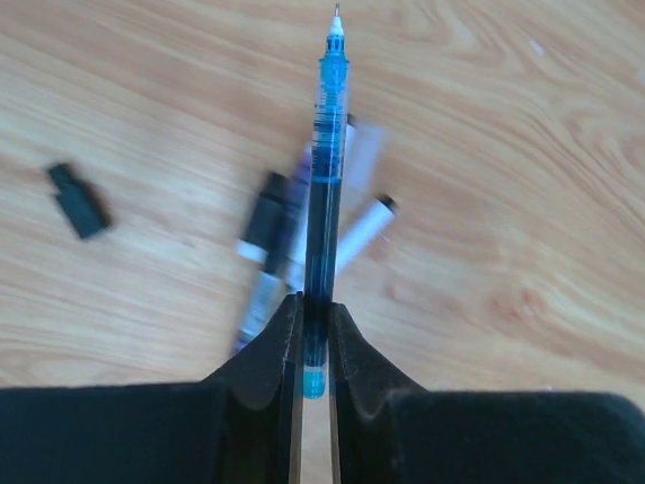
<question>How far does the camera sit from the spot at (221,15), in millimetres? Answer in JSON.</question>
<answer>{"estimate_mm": 191}</answer>
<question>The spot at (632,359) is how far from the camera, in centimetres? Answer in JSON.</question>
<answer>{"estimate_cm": 25.5}</answer>
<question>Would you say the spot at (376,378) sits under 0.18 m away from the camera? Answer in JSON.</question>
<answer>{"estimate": true}</answer>
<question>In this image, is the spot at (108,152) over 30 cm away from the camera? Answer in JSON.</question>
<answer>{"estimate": false}</answer>
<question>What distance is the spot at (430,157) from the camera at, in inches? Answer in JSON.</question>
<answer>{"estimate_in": 8.5}</answer>
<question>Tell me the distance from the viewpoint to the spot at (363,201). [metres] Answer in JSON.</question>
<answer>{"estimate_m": 0.213}</answer>
